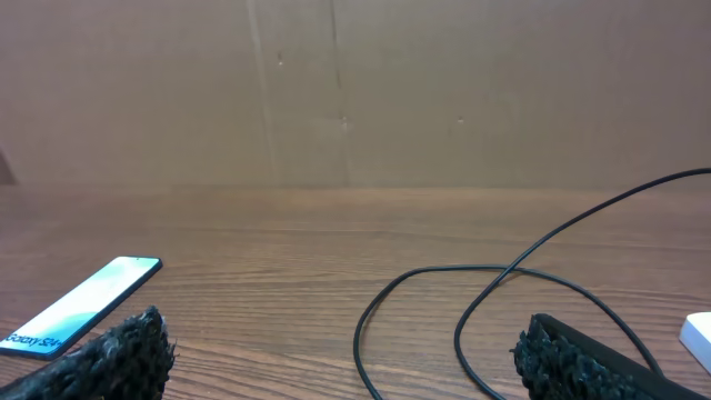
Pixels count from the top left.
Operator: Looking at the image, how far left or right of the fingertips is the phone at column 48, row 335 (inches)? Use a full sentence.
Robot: To be in line with the phone at column 48, row 335, the fingertips should slide 12.2 in left.
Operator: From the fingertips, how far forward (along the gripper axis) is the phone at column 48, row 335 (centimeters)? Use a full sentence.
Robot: Measured along the approach axis, the fingertips are short of the phone at column 48, row 335 by 19.8 cm.
